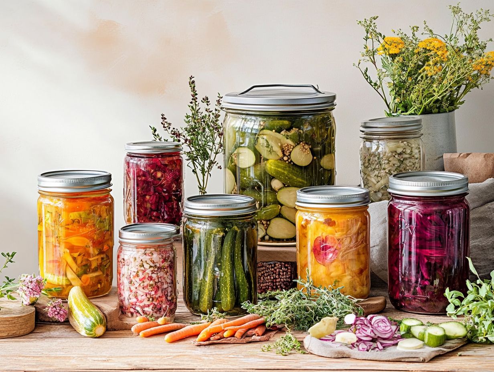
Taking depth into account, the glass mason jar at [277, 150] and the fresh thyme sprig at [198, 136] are 0.3 m apart.
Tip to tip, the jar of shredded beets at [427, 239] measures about 0.2 m.
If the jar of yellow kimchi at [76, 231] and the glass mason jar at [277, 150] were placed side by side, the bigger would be the glass mason jar.
